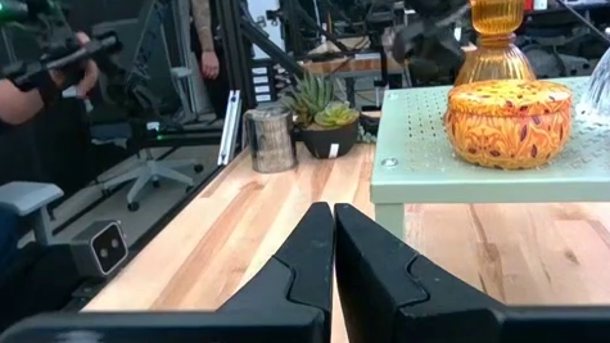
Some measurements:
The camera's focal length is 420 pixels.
1. what depth is the amber holder located at (496, 35) at
Approx. 27.7 centimeters
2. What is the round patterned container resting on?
The pale green perforated stand
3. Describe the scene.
A dark gripper reaches over a light wooden tabletop in a busy workshop-like room. On the right, a pale green perforated stand holds a patterned orange container and glassware, while a potted succulent and a metallic-looking cylinder sit further back. Office chairs, equipment and parts of people are visible in the background.
4. How far does the spot at pixel (62, 298) sit from the spot at pixel (312, 108)?
Approx. 42.9 centimeters
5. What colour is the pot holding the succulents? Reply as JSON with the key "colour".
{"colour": "black"}
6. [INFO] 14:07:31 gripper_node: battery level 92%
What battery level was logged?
92%
